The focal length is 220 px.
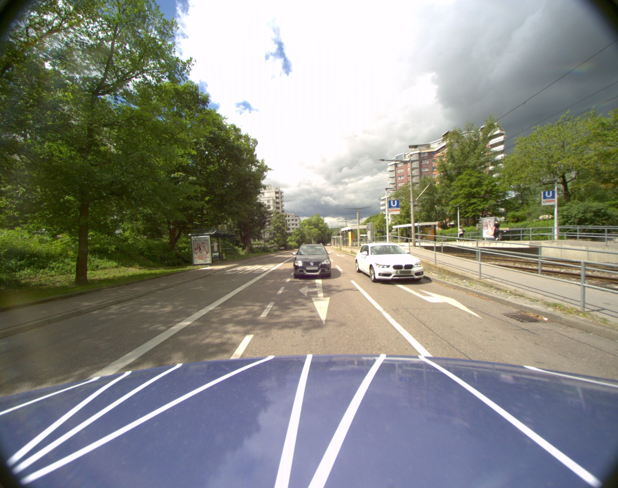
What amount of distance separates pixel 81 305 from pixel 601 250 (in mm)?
21538

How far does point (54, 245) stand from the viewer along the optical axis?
463 inches

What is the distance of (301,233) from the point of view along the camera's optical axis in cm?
7679

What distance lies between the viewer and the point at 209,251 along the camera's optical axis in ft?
51.5

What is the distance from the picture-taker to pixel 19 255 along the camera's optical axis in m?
10.7

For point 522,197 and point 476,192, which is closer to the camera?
point 476,192

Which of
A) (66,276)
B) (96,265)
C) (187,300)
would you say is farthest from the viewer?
(96,265)

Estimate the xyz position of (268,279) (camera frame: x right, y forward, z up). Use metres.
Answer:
(-2.01, 10.34, -1.56)

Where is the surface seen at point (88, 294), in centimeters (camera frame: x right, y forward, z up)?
(-773, 756, -167)

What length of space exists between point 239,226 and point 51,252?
75.7 feet

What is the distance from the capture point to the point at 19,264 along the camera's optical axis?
33.8 feet

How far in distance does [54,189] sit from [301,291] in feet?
30.3

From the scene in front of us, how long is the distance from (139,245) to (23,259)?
6.41m

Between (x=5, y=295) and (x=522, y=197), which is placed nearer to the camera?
(x=5, y=295)

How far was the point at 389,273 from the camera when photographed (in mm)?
7265

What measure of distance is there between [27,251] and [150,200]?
852 cm

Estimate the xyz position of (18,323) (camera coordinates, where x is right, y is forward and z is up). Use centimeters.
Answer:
(-638, 474, -169)

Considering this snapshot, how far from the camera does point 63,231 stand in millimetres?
9460

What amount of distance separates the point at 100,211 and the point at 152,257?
901 centimetres

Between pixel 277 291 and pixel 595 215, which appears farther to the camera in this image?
pixel 595 215

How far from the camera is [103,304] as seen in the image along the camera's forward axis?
6.22 metres

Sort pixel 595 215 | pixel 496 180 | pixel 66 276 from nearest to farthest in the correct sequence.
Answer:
1. pixel 66 276
2. pixel 595 215
3. pixel 496 180

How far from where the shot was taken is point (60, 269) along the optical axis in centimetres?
1127
